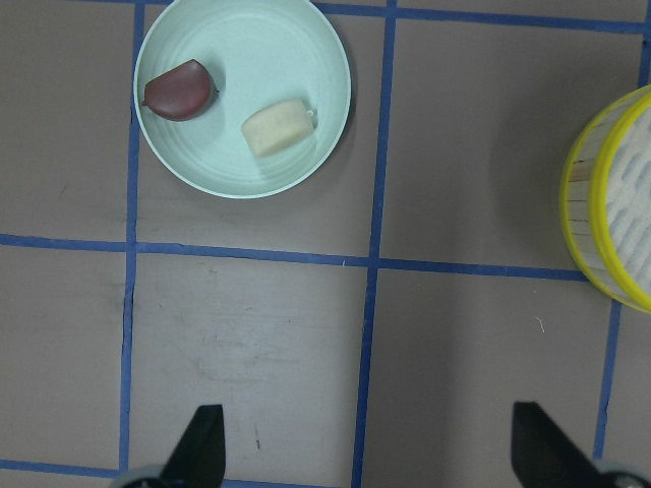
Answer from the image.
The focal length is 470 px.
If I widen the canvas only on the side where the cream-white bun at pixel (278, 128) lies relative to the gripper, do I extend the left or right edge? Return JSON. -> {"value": "left"}
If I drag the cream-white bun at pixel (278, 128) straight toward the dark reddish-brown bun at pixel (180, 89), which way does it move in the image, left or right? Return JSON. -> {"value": "left"}
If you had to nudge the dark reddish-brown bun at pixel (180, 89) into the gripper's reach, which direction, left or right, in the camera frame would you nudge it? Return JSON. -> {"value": "right"}
